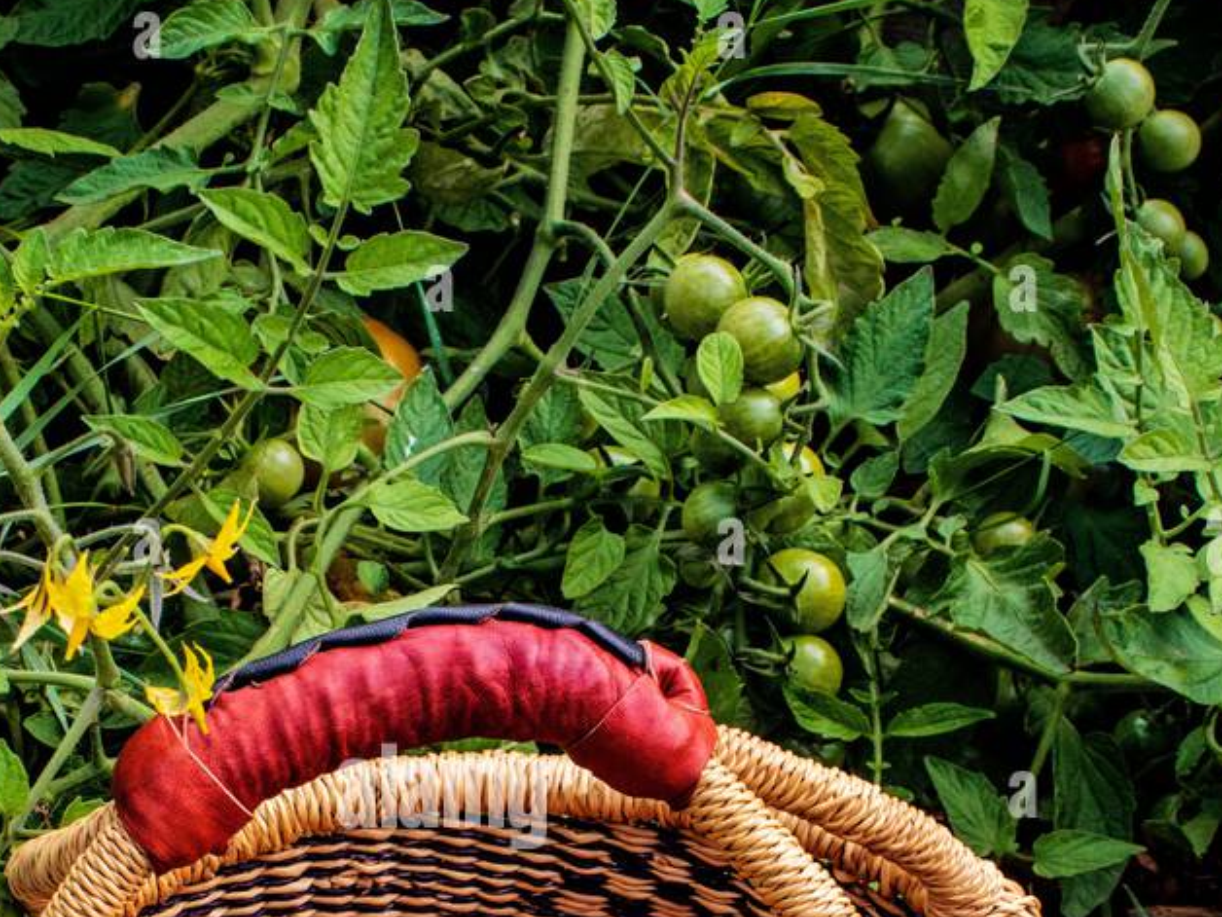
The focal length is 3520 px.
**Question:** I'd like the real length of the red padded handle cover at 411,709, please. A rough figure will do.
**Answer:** Best guess, 14 centimetres.

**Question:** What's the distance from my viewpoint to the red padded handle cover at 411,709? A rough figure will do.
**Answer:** About 83 centimetres.

